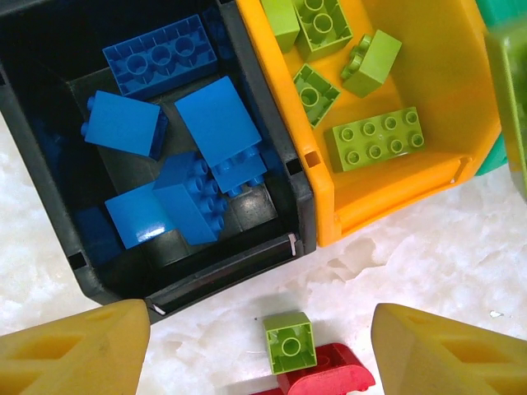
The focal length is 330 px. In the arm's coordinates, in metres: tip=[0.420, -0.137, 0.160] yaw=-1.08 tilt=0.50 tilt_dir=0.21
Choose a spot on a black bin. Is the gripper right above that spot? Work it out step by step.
Black bin: pixel (207, 276)
Spot straight below the gripper: (235, 261)
Gap right in the picture ≈ -0.017 m
Gap up in the picture ≈ -0.008 m
Picture right, in the arm's axes = (cos(yaw), sin(yaw)) = (cos(-1.08), sin(-1.08)) = (0.471, -0.882)
Picture up, in the arm's axes = (-sin(yaw), cos(yaw)) = (0.882, 0.471)
Move = gap right * picture right + gap up * picture up = -0.017 * (0.471, -0.882) + (-0.008) * (0.882, 0.471) = (-0.015, 0.011) m
Target = tip + move = (0.420, -0.137) + (-0.015, 0.011) = (0.405, -0.126) m
Distance to move = sqrt((-0.015)^2 + 0.011^2) = 0.019 m
Lined up (within 0.02 m)? 0.019 < 0.02, so yes
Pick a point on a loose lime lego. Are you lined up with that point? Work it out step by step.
Loose lime lego: pixel (290, 341)
Spot straight below the gripper: (235, 261)
Gap right in the picture ≈ 0.041 m
Gap up in the picture ≈ -0.062 m
Picture right, in the arm's axes = (cos(yaw), sin(yaw)) = (cos(-1.08), sin(-1.08)) = (0.471, -0.882)
Picture up, in the arm's axes = (-sin(yaw), cos(yaw)) = (0.882, 0.471)
Move = gap right * picture right + gap up * picture up = 0.041 * (0.471, -0.882) + (-0.062) * (0.882, 0.471) = (-0.035, -0.065) m
Target = tip + move = (0.420, -0.137) + (-0.035, -0.065) = (0.385, -0.202) m
Distance to move = sqrt((-0.035)^2 + (-0.065)^2) = 0.074 m
Lined up (within 0.02 m)? 0.074 >= 0.02, so no
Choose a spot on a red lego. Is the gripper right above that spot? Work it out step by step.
Red lego: pixel (325, 374)
Spot straight below the gripper: (235, 261)
Gap right in the picture ≈ 0.061 m
Gap up in the picture ≈ -0.078 m
Picture right, in the arm's axes = (cos(yaw), sin(yaw)) = (cos(-1.08), sin(-1.08)) = (0.471, -0.882)
Picture up, in the arm's axes = (-sin(yaw), cos(yaw)) = (0.882, 0.471)
Move = gap right * picture right + gap up * picture up = 0.061 * (0.471, -0.882) + (-0.078) * (0.882, 0.471) = (-0.040, -0.091) m
Target = tip + move = (0.420, -0.137) + (-0.040, -0.091) = (0.380, -0.228) m
Distance to move = sqrt((-0.040)^2 + (-0.091)^2) = 0.099 m
Lined up (within 0.02 m)? 0.099 >= 0.02, so no
